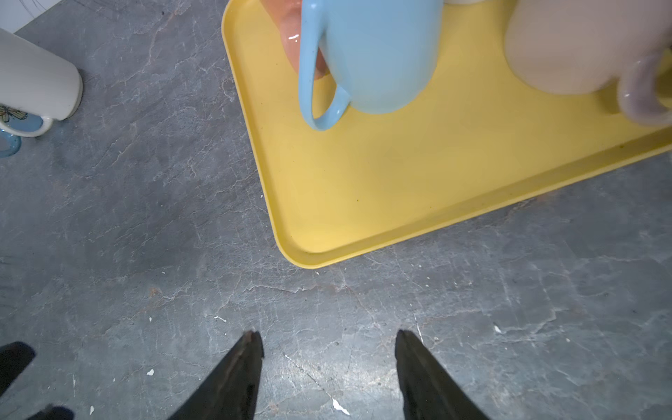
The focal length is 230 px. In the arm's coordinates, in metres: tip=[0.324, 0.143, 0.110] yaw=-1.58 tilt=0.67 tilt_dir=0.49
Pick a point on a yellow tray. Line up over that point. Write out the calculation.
Yellow tray: pixel (363, 189)
Spot straight below the gripper: (370, 288)
Error right in the image ≈ -0.004 m
Error up in the image ≈ 0.075 m
Image right, in the arm's axes = (cos(yaw), sin(yaw)) = (cos(-1.58), sin(-1.58)) = (-0.009, -1.000)
Image up, in the arm's axes = (-sin(yaw), cos(yaw)) = (1.000, -0.009)
Move = error right × image right + error up × image up = -0.004 × (-0.009, -1.000) + 0.075 × (1.000, -0.009) = (0.075, 0.003) m
Goal = tip + move = (0.324, 0.143) + (0.075, 0.003) = (0.399, 0.146) m
Distance to move = √(0.075² + 0.003²) = 0.075 m
Already lined up (within 0.02 m)? 0.075 ≥ 0.02, so no
